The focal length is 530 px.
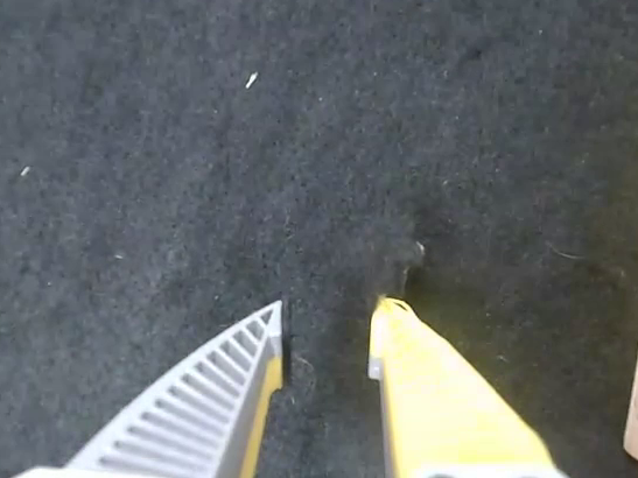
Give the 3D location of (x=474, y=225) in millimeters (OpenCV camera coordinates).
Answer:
(41, -4, 142)

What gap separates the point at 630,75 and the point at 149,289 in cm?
13.9

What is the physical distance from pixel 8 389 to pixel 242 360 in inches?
3.29

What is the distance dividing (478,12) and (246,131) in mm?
68

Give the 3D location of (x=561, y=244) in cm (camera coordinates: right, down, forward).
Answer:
(6.4, 0.1, 14.1)

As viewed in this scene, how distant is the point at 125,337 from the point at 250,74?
0.079 metres

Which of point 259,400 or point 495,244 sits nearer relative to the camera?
point 259,400

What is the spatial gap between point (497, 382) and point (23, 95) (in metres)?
0.150

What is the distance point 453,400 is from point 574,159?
8.0cm

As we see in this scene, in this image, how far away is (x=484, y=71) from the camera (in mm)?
140

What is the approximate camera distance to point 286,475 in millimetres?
146

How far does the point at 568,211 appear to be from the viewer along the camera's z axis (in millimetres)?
141

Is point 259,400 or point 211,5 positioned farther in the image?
point 211,5

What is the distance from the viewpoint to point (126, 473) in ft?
0.253

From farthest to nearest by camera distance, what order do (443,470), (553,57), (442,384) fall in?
(553,57) > (442,384) > (443,470)

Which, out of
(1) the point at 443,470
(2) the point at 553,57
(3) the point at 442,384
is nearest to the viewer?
(1) the point at 443,470

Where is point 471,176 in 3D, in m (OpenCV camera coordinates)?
(0.041, -0.017, 0.141)

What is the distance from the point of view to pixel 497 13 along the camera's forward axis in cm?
14.0

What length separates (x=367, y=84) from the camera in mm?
141

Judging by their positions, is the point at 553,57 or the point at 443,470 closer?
the point at 443,470

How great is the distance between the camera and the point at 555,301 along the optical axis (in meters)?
0.142

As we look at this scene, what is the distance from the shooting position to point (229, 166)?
14.3cm

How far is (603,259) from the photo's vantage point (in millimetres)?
141
